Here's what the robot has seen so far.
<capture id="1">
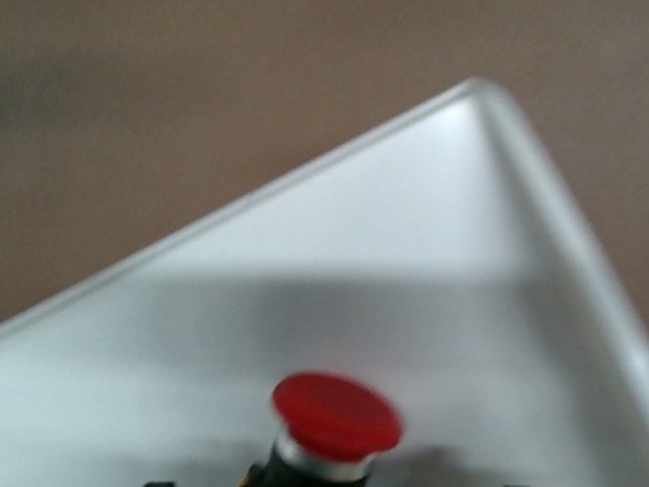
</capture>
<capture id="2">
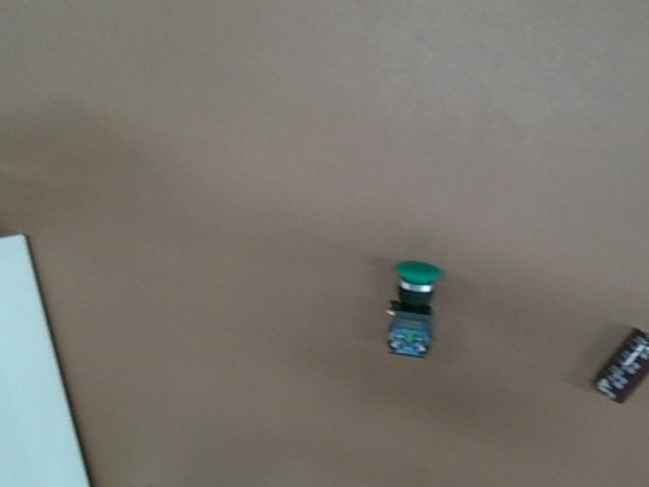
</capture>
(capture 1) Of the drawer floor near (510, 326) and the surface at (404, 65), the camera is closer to the drawer floor near (510, 326).
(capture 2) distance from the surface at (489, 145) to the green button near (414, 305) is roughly 150 millimeters
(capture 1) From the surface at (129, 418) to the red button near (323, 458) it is 85 millimeters.
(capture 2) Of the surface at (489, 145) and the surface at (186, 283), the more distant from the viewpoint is the surface at (186, 283).
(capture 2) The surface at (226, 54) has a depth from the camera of 557 millimeters.
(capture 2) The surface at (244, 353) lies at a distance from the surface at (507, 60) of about 354 millimeters.
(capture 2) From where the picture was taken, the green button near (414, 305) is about 534 millimeters away.
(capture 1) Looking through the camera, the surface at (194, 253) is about 207 millimeters away.
